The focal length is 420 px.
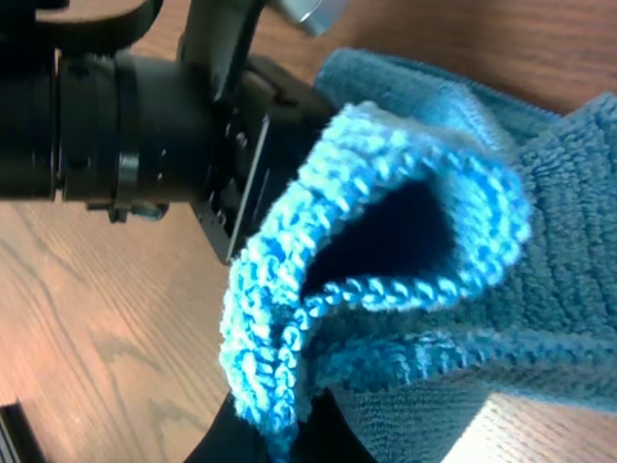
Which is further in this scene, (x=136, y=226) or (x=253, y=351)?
(x=136, y=226)

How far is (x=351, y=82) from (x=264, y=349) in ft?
0.582

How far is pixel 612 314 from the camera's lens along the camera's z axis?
0.156 metres

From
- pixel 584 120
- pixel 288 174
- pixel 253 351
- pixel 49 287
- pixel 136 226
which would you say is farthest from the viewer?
pixel 49 287

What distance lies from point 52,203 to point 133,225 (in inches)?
7.36

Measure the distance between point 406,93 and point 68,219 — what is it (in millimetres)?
407

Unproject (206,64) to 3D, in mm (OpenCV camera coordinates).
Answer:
(-38, -62, 152)

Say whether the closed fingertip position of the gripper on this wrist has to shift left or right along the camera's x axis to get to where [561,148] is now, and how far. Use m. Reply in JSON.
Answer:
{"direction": "right", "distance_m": 0.105}

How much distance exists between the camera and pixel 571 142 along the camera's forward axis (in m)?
0.167

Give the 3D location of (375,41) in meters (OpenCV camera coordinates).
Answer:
(0.038, -0.109, 0.244)

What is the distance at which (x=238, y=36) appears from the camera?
0.440ft

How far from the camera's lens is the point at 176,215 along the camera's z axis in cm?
33.6

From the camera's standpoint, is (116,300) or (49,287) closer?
(116,300)

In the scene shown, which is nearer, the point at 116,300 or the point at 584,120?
the point at 584,120

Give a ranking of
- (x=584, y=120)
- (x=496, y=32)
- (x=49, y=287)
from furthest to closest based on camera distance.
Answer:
(x=49, y=287) > (x=496, y=32) > (x=584, y=120)

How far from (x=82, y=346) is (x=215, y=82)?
0.364m

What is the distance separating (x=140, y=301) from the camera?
0.352 meters

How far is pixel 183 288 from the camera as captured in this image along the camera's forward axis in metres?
0.320

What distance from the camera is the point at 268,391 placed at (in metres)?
0.071

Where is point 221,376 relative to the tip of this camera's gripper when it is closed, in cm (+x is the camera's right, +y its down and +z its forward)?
(-5.2, 6.6, 19.2)

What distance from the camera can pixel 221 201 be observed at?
0.513 feet

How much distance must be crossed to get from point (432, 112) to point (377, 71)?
1.52 inches

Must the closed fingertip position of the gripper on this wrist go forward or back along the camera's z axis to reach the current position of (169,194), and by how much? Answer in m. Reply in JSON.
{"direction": "forward", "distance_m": 0.055}

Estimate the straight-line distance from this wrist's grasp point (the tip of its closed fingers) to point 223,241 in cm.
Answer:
7.4

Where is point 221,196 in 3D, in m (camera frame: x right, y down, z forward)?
(-0.033, -0.013, 0.156)

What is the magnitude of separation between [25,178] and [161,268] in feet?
0.745

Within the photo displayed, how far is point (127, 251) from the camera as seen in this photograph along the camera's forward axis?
37.2 cm
